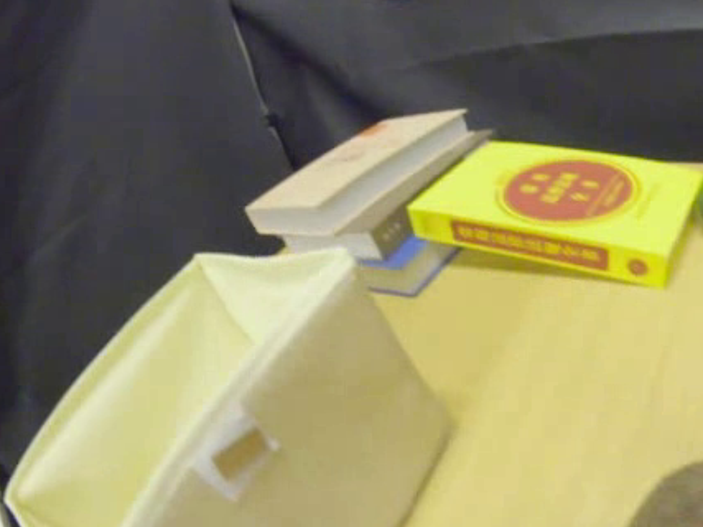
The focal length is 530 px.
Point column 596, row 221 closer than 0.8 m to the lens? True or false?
True
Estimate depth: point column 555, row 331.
0.401 m
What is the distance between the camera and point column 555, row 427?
0.314 m
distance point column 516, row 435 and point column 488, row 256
0.270 m
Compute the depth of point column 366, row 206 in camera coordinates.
0.602 m
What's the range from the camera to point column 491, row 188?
0.537 m
